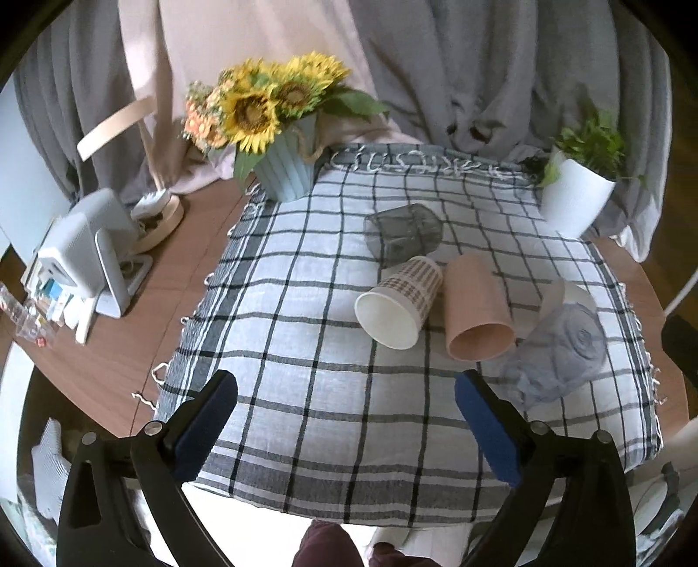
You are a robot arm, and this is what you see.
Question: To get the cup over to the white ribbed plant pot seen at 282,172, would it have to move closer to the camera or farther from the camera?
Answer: farther

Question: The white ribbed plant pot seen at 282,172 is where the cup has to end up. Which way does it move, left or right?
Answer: left

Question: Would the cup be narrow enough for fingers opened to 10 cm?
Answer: yes

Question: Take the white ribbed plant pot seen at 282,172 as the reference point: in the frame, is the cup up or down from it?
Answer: down

